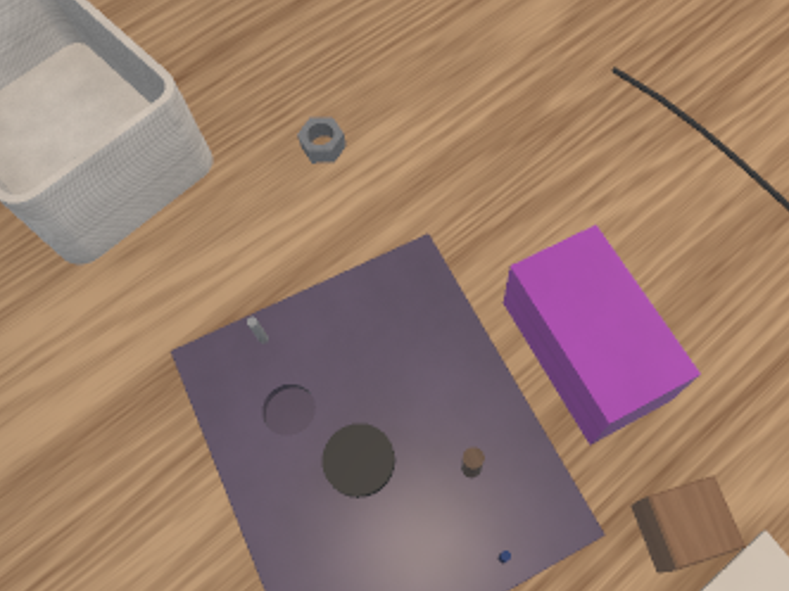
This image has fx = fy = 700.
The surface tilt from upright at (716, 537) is 90°.
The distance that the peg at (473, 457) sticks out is 0.03 metres.
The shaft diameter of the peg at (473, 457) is 0.01 metres.
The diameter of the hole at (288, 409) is 0.03 metres.
